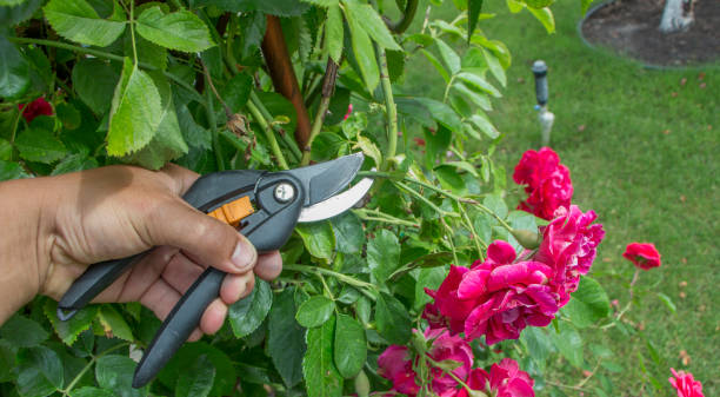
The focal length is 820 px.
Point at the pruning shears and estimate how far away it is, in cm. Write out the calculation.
Position in the image: (251, 217)
Edge pixels: (60, 318), (361, 153)
Apparent span = sqrt((361 - 60)**2 + (318 - 153)**2) = 343 px
Real span ~ 20.1 cm
Distance from the camera = focal length * real span / apparent span = 820 * 20.1 / 343 = 48.1 cm
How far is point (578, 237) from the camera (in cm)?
43.4
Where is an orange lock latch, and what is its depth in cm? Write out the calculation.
Position in the image: (233, 211)
Edge pixels: (208, 214), (252, 205)
Apparent span = sqrt((252 - 208)**2 + (214 - 205)**2) = 45 px
Real span ~ 2.6 cm
Distance from the camera = focal length * real span / apparent span = 820 * 2.6 / 45 = 47.4 cm
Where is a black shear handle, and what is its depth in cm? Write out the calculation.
Position in the image: (211, 279)
Edge pixels: (133, 385), (298, 185)
Apparent span = sqrt((298 - 133)**2 + (385 - 185)**2) = 259 px
Real span ~ 14.8 cm
Distance from the camera = focal length * real span / apparent span = 820 * 14.8 / 259 = 46.9 cm
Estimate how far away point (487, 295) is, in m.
0.444
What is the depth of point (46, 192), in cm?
43.3
